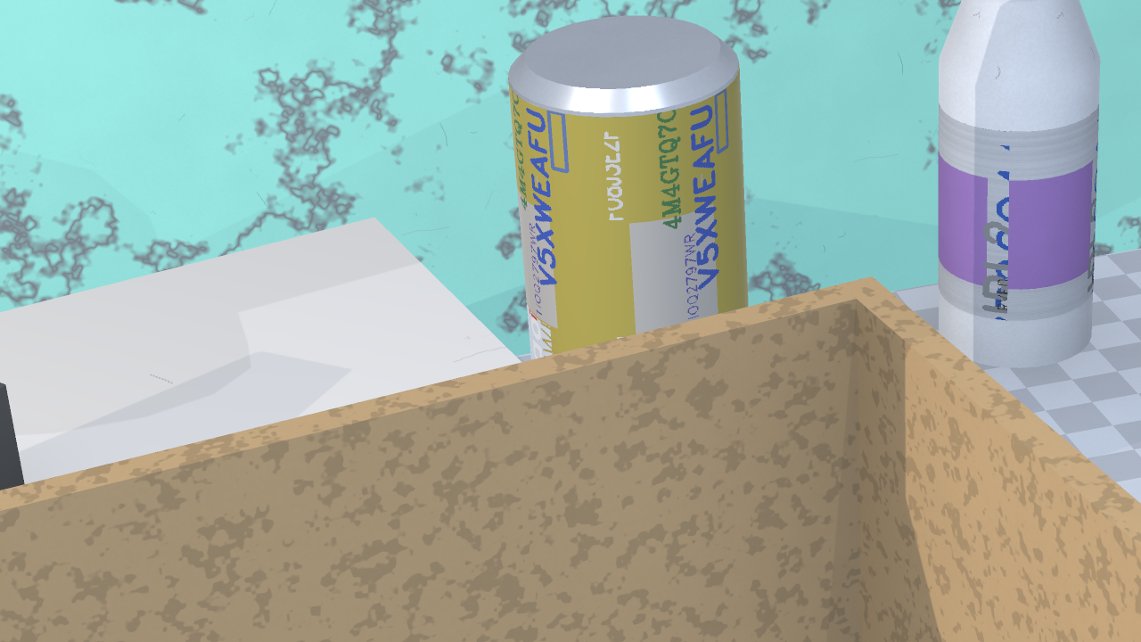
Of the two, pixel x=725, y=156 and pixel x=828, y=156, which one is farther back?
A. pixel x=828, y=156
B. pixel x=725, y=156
A. pixel x=828, y=156

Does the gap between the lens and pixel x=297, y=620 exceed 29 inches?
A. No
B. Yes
A. No

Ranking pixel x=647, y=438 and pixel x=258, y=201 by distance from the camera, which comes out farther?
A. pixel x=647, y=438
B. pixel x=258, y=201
B. pixel x=258, y=201

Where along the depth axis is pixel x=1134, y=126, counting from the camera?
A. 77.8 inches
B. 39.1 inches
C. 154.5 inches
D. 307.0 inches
B. 39.1 inches

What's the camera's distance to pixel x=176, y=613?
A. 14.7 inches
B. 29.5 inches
A. 14.7 inches

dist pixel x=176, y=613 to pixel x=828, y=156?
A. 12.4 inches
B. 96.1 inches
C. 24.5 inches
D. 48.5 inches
C. 24.5 inches

